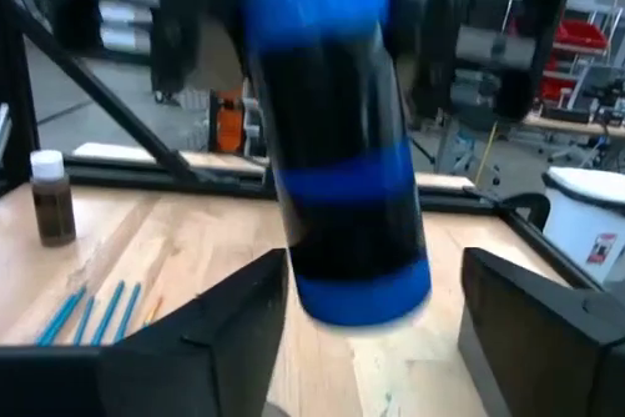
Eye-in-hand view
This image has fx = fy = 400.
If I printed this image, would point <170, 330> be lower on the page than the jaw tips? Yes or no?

yes

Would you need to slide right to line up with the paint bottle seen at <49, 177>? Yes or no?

no

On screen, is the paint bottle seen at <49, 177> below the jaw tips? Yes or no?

no

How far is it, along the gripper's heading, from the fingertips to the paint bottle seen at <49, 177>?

28.6 cm

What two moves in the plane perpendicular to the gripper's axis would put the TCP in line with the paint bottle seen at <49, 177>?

left 30.1 cm, then down 6.9 cm

